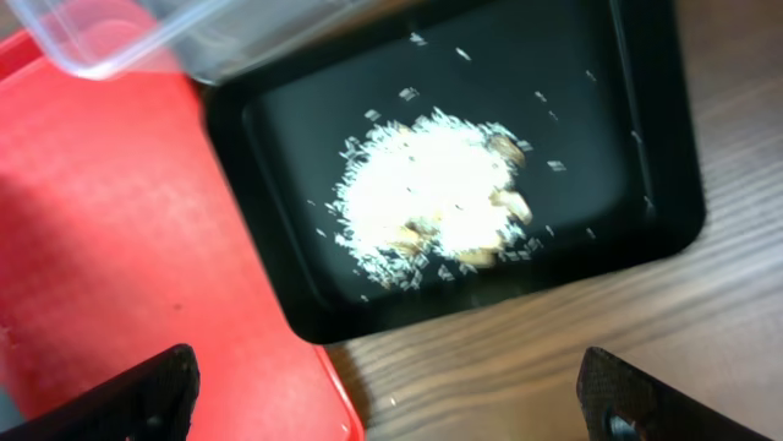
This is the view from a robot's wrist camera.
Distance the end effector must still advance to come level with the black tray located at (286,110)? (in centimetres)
20.8 cm
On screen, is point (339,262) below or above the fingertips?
above
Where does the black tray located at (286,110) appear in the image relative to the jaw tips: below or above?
above
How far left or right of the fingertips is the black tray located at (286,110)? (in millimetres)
71 mm to the left
